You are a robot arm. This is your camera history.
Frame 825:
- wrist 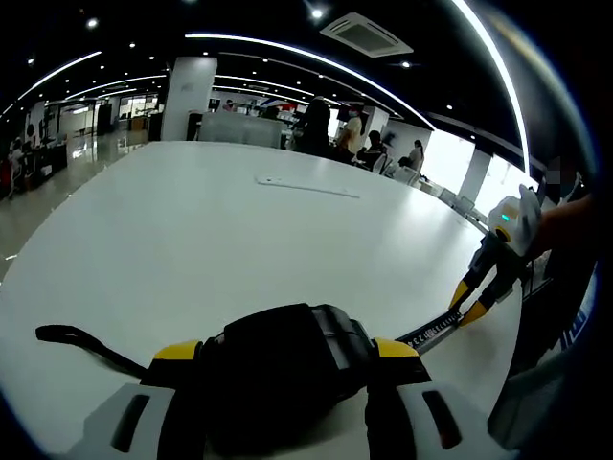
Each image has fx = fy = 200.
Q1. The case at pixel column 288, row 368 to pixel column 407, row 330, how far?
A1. Close to 17.1 cm.

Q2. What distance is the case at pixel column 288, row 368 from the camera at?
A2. The case at pixel column 288, row 368 sits about 6.3 cm away.

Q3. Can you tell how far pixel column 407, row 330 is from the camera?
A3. Roughly 17.7 cm.

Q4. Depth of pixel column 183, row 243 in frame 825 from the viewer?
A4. 21.0 cm, roughly.

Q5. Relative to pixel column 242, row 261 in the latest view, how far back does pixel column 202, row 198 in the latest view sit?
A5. Pixel column 202, row 198 in the latest view sits 9.6 cm further back.

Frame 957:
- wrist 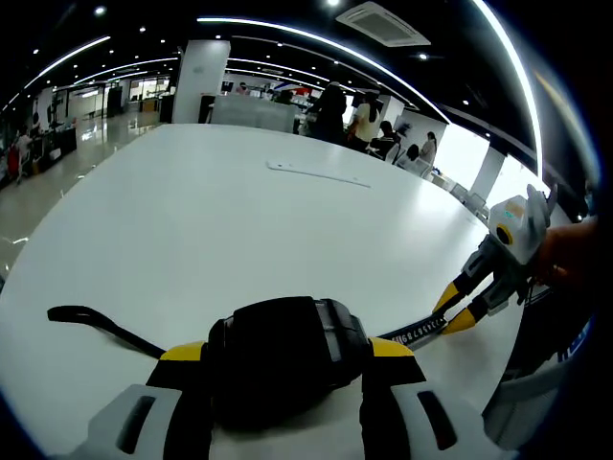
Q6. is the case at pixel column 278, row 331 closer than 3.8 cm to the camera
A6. no

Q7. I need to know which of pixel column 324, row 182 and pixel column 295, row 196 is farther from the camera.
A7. It's pixel column 324, row 182.

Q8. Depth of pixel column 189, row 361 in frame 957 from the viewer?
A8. Roughly 6.9 cm from the viewpoint.

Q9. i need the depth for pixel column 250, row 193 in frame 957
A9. About 31.1 cm.

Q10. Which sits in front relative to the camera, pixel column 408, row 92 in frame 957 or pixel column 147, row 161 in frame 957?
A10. I'd say pixel column 147, row 161 in frame 957.

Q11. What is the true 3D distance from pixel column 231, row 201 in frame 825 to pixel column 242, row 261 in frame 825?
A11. 14.8 cm

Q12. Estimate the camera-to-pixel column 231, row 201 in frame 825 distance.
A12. Pixel column 231, row 201 in frame 825 sits about 32.0 cm away.

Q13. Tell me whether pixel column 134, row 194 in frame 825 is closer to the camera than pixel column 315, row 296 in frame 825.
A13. no

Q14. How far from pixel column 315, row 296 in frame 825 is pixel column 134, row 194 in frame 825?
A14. About 35.4 cm apart.

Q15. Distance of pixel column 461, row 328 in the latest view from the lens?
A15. That's 16.8 cm.

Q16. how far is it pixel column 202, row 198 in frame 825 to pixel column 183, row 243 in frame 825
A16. Somewhere around 12.6 cm.

